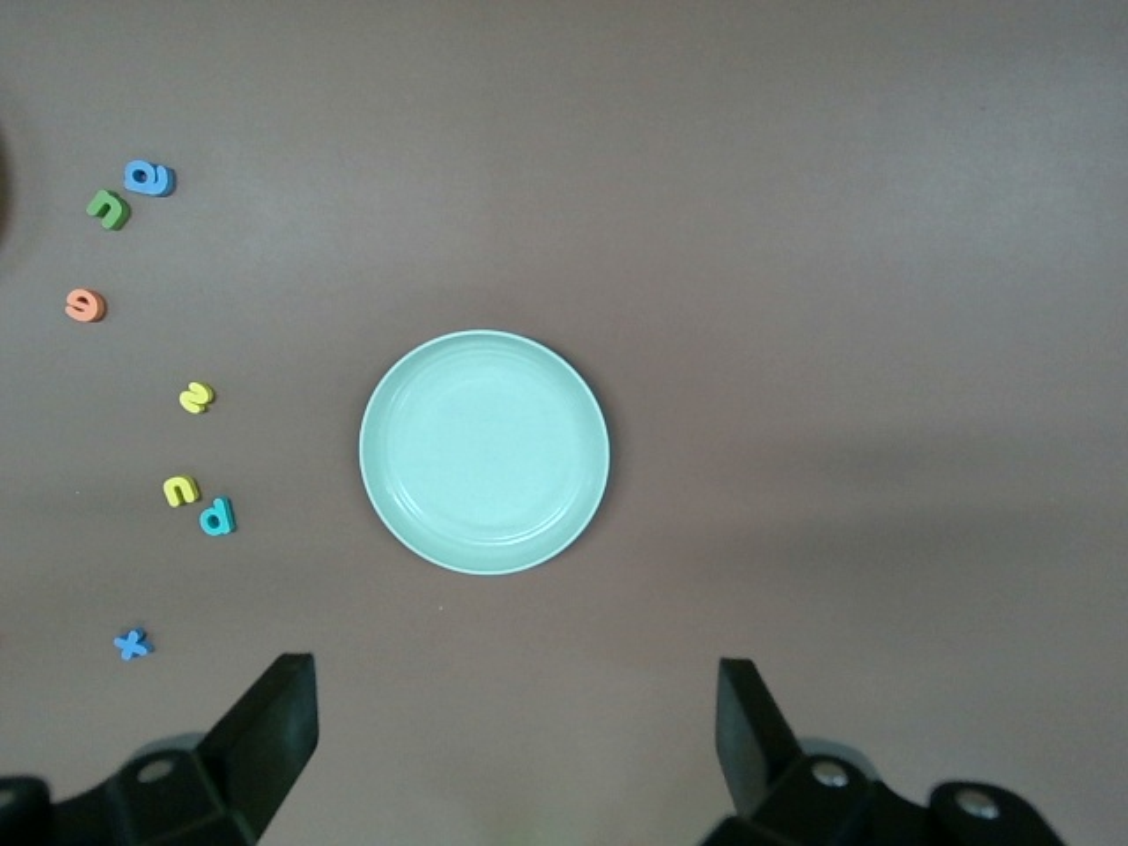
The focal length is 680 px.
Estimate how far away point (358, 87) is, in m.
0.52
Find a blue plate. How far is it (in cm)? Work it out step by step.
Position in the image: (483, 430)
Opposite edges: (360, 452), (608, 452)
Apparent size = 608 - 360 = 248 px
Real size: about 19.9 cm
Distance from the camera = focal length * real size / apparent size = 680 * 19.9 / 248 = 54.6 cm
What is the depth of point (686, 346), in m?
0.55
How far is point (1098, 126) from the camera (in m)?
0.51
